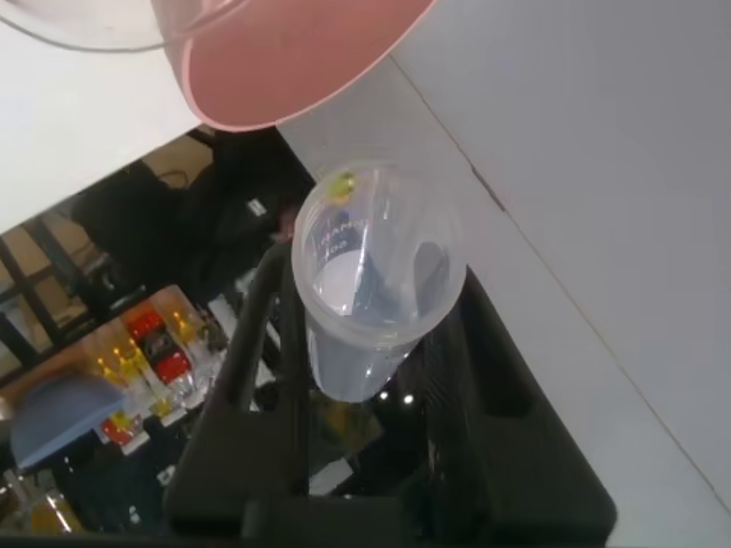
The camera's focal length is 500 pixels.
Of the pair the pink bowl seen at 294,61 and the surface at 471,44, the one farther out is the surface at 471,44.
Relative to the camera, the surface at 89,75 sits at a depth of 24.6 cm.
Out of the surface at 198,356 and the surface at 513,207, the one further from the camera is the surface at 198,356.
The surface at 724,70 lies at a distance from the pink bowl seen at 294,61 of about 20.2 cm.
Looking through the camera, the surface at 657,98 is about 26.8 cm away.
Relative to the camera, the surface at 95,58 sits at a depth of 24.0 cm.
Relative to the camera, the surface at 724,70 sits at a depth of 23.7 cm.
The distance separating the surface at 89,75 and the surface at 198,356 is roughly 74.0 cm.
